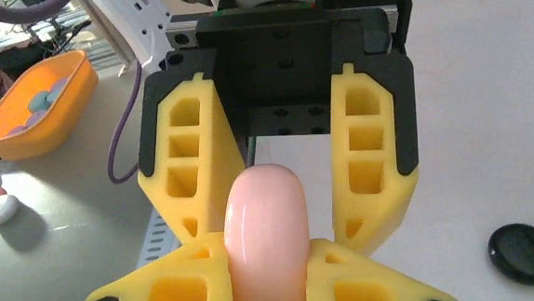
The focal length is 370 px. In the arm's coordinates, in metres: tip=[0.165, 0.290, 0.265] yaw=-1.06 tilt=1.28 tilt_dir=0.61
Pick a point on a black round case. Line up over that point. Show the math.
Black round case: pixel (525, 253)
Spot straight below the gripper: (272, 257)
Offset right in the image ~ 0.139 m
Offset up in the image ~ 0.094 m
Image right, in the arm's axes = (cos(yaw), sin(yaw)) = (cos(-1.06), sin(-1.06)) = (0.489, -0.872)
Image up, in the arm's axes = (-sin(yaw), cos(yaw)) = (0.872, 0.489)
Move = offset right * image right + offset up * image up = 0.139 * (0.489, -0.872) + 0.094 * (0.872, 0.489) = (0.150, -0.075) m
Target = tip + move = (0.165, 0.290) + (0.150, -0.075) = (0.315, 0.215) m
Distance to move = sqrt(0.150**2 + (-0.075)**2) = 0.168 m
Lined up before moving (within 0.02 m)? 0.168 >= 0.02, so no
